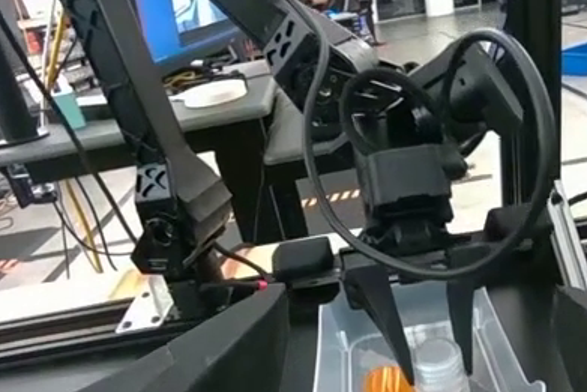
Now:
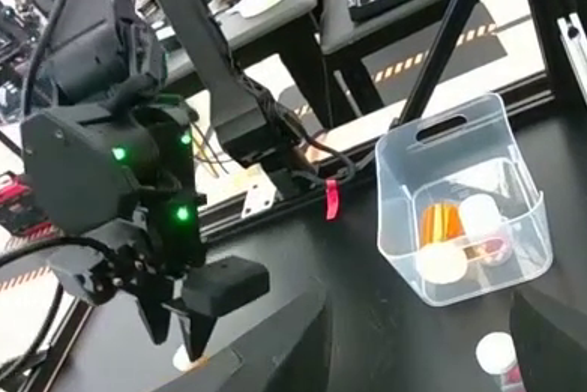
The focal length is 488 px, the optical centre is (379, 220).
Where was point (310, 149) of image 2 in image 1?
[227, 262]
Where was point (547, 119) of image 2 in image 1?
[505, 285]
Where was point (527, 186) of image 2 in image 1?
[505, 369]
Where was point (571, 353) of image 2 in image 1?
on the gripper
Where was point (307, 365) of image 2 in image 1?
on the gripper
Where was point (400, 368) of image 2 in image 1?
out of view
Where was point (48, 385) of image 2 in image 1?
out of view
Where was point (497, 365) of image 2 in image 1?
out of view
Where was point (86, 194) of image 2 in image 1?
out of view
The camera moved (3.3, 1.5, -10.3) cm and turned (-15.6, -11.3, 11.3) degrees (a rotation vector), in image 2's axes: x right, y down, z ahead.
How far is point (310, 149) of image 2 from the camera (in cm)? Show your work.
Match in image 1: (227, 262)
Lens distortion: small
With the camera's turn undone = (227, 262) rotated by (15.6, 11.3, -11.3) degrees = (325, 148)
Disparity in x = 325 - 310 = 15 px
Pixels from centre = 325 - 379 = -54 px
Depth = (focal length × move right - pixels from centre × move ahead) / disparity = (488 × 3.3 - (-54) × (-10.3)) / 15 = (1610.4 - 556.2) / 15 = 1054.2 / 15 = 70.3 cm
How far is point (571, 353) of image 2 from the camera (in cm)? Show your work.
Match in image 1: it moves with the camera, so can't triangulate
Depth by eye ≈ 7.8 cm
